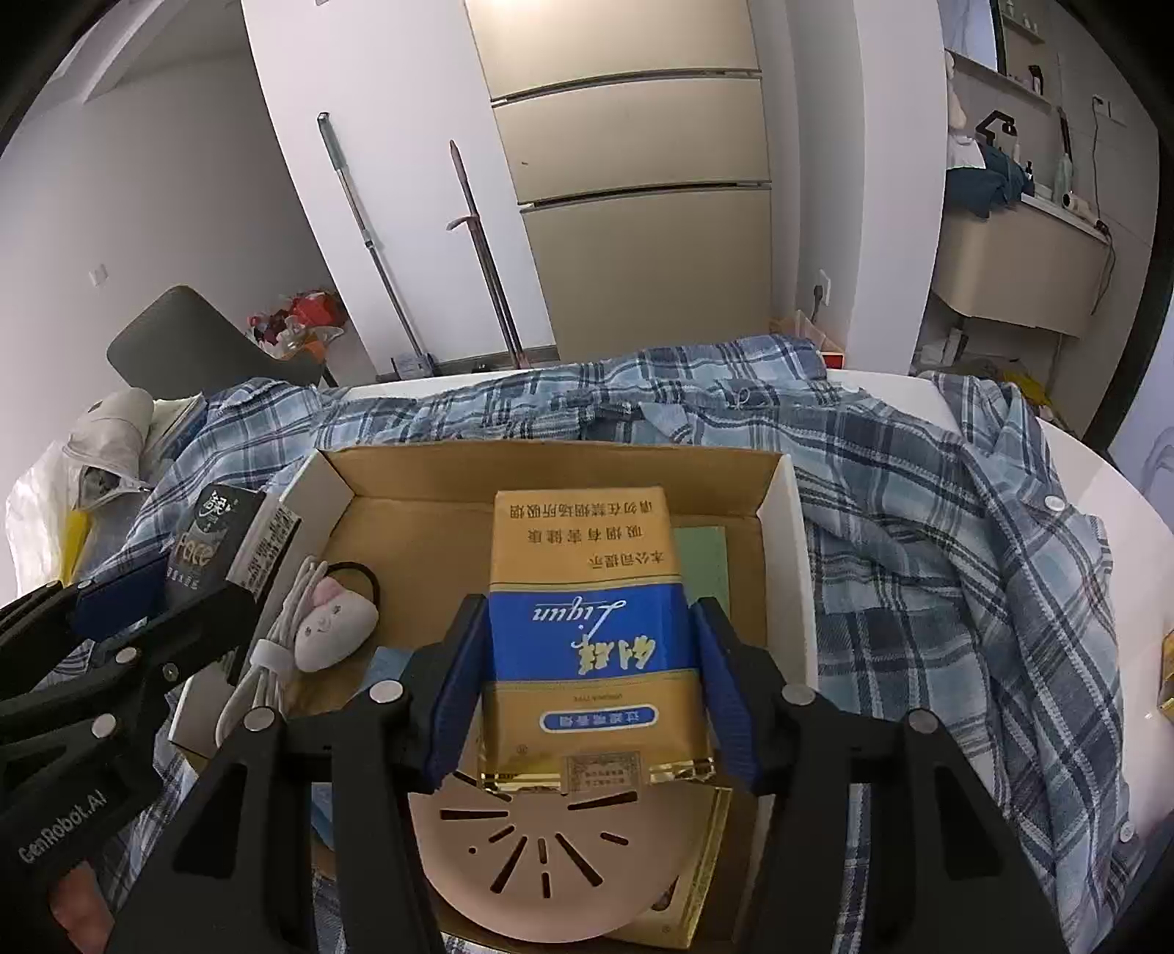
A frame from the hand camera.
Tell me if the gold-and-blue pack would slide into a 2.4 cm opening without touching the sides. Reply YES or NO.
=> NO
